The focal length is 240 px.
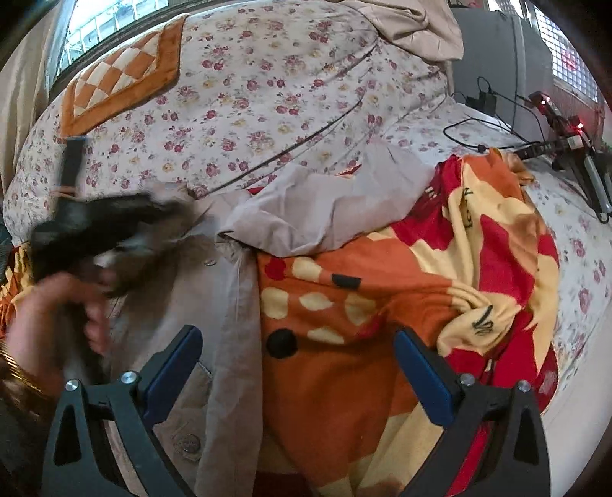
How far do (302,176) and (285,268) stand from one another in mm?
157

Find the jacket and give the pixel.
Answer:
(226,306)

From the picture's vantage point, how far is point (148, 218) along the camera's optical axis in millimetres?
163

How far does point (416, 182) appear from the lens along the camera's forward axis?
279 millimetres

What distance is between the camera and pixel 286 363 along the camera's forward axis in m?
0.17

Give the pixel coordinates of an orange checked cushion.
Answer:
(122, 80)

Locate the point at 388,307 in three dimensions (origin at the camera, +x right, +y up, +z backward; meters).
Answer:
(0.072, -0.036, -0.170)

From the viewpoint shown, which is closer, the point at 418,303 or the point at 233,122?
the point at 418,303

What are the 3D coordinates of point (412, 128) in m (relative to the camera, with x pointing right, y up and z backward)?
(0.254, 0.287, -0.404)

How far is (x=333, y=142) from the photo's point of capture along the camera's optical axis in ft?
1.44

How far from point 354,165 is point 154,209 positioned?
1.359ft

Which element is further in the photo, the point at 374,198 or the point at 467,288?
the point at 374,198

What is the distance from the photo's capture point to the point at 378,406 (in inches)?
5.26

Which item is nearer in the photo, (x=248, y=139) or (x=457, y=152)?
(x=457, y=152)

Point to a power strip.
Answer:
(543, 149)

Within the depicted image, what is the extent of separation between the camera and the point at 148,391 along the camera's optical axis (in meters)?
0.06

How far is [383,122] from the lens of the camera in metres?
0.44

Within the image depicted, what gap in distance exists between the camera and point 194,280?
0.25 metres

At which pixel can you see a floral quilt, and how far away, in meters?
[249,103], 0.428 meters

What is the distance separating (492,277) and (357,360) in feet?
0.48

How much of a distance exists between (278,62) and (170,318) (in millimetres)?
548
